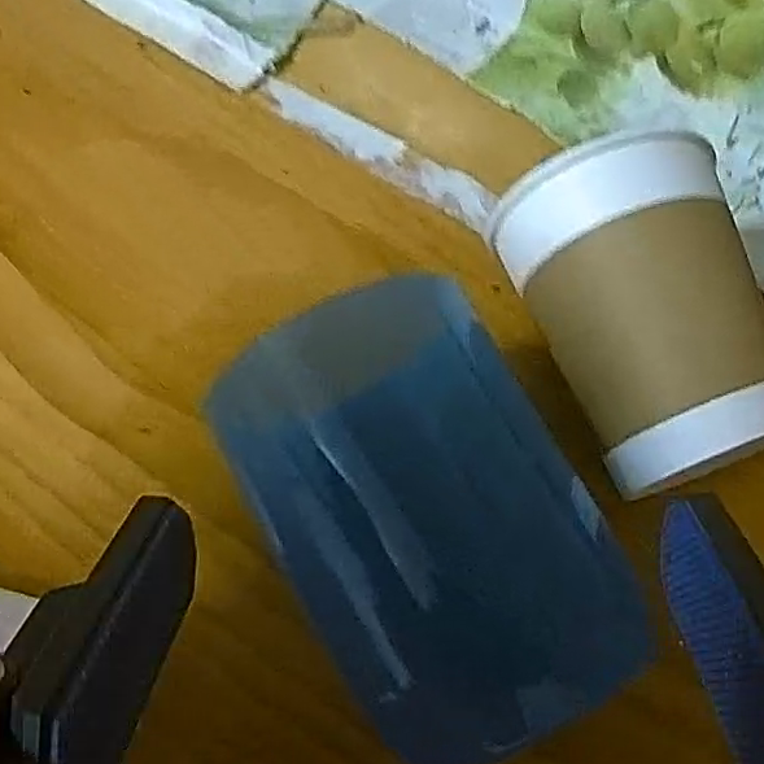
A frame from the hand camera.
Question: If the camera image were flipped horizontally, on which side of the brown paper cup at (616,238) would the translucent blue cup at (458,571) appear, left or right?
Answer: Right.

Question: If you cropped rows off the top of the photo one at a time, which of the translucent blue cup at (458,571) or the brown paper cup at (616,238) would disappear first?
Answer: The brown paper cup.

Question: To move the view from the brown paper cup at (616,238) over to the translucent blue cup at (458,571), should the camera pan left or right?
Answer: Left.

